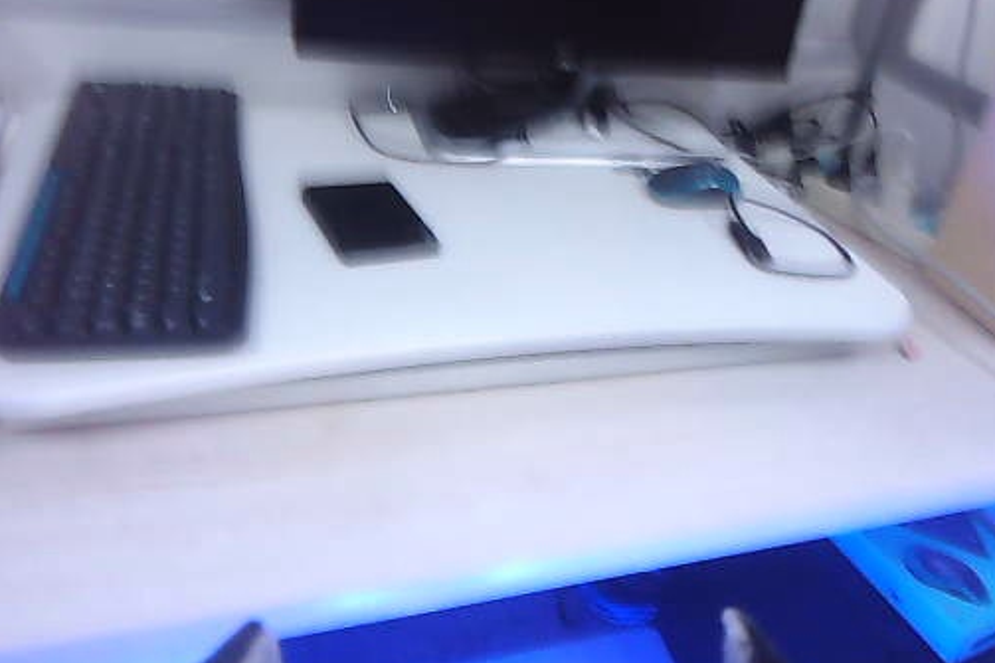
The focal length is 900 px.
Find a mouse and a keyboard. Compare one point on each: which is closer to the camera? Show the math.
Mouse: at (699, 183), depth ≈ 88.6 cm
Keyboard: at (133, 250), depth ≈ 62.1 cm
Depths: 62.1 < 88.6
Closer: keyboard
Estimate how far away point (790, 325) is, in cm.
73.3
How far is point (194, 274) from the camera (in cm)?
60.8
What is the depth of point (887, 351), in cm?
83.7
